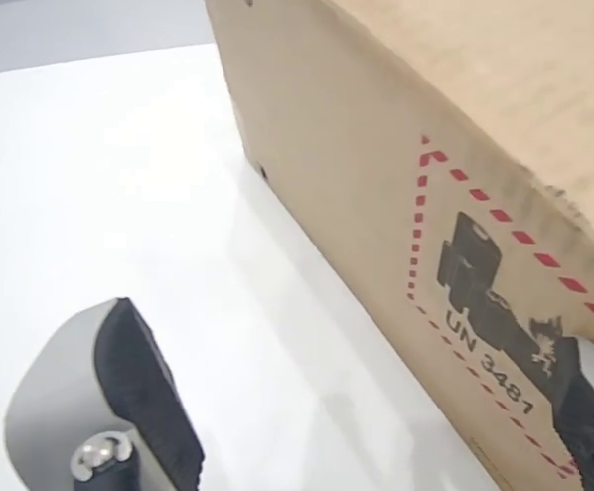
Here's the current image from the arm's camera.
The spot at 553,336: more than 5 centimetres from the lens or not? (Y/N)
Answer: Y
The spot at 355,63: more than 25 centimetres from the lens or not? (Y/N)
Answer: N
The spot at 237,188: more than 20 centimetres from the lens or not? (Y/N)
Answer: Y
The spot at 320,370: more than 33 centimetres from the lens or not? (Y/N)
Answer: N
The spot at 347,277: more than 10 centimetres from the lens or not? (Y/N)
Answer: Y
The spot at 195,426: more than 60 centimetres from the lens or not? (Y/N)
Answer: N
